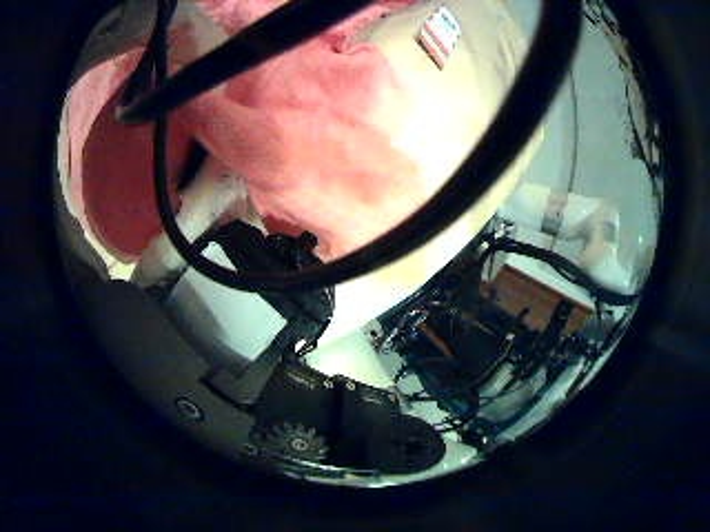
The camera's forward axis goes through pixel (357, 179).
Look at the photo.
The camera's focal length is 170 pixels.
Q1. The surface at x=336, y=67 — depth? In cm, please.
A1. roughly 8.3 cm

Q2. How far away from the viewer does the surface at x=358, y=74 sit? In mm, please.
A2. roughly 88 mm

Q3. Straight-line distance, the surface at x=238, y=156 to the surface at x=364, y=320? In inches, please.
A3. roughly 8.3 in

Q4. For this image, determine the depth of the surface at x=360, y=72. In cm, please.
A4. roughly 8.9 cm

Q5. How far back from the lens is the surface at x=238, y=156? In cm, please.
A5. roughly 7.1 cm

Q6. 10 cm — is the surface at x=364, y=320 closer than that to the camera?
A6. nope

